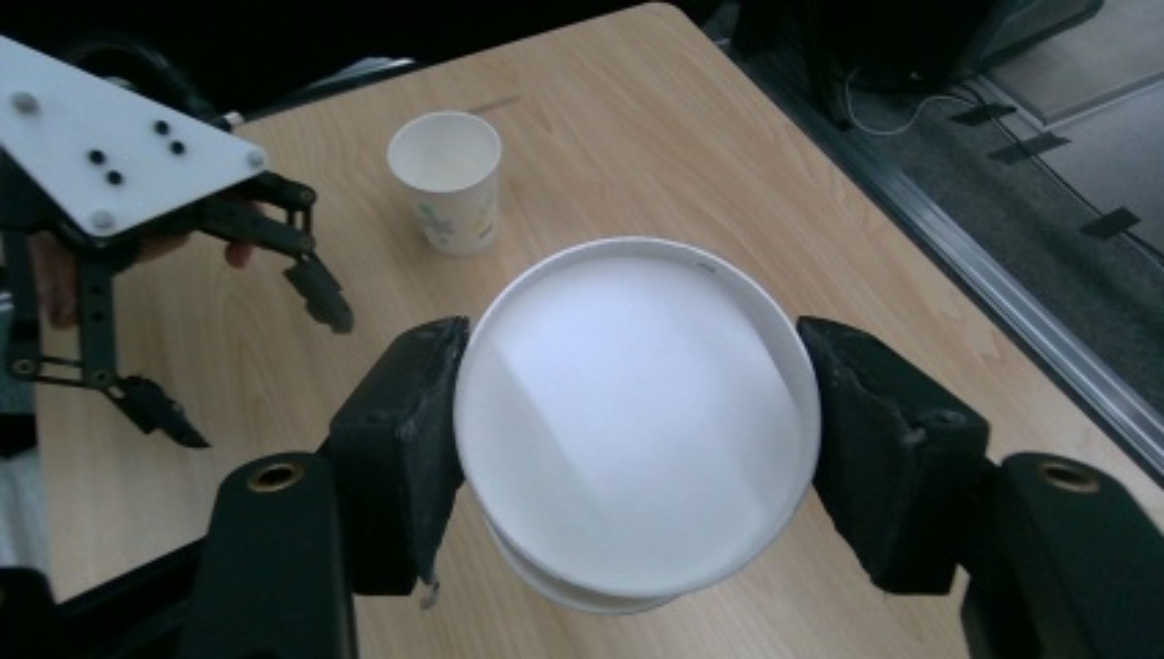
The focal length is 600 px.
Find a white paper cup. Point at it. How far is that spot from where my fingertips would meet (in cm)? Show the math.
Where the fingertips would meet: pixel (626, 374), depth ≈ 11.2 cm
White paper cup: pixel (446, 144), depth ≈ 40.8 cm
Forward = object depth - fingertip depth = 40.8 - 11.2 = 29.6 cm
Right of the fingertips ≈ -10.0 cm
Down from the fingertips ≈ -13.6 cm
Distance = √(forward² + right² + down²) = √(29.6² + (-10.0)² + (-13.6)²) = 34.1 cm
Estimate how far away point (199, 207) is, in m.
0.250
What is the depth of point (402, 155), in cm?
38.9
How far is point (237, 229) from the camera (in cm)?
26.1
